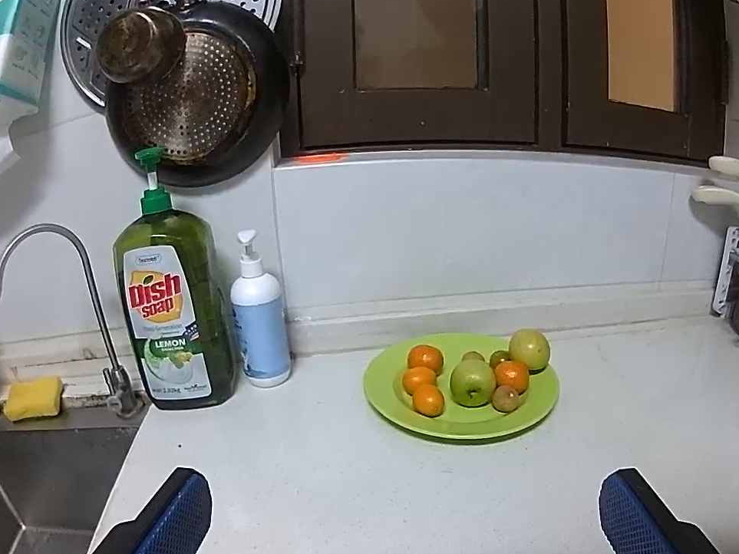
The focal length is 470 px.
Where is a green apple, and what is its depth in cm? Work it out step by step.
Location: (472, 383)
Edges: (473, 358), (473, 407)
Span in pixels = 407 - 358 = 49 px
True span: about 5.2 cm
Depth = focal length * true span / span in pixels = 470 * 5.2 / 49 = 49.9 cm
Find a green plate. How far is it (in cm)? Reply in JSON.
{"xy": [382, 379], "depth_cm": 54.6}
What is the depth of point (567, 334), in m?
0.674
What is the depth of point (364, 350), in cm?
64.4
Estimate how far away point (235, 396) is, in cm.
54.5
